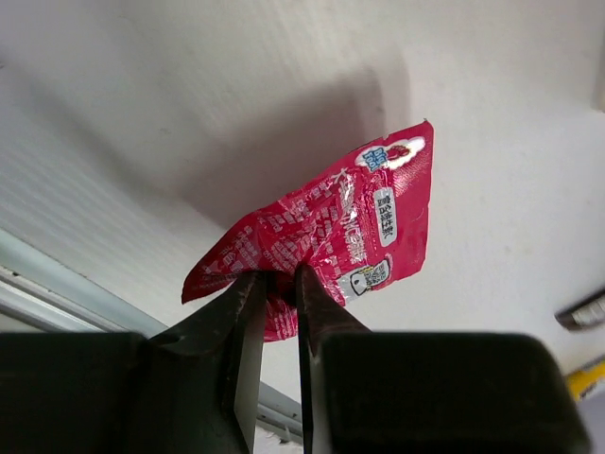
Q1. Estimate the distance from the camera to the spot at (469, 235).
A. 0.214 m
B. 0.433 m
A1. A

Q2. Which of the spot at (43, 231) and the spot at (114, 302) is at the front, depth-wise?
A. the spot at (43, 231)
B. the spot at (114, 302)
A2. A

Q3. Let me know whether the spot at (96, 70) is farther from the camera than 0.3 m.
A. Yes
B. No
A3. B

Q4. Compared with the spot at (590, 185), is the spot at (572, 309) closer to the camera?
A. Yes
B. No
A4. B

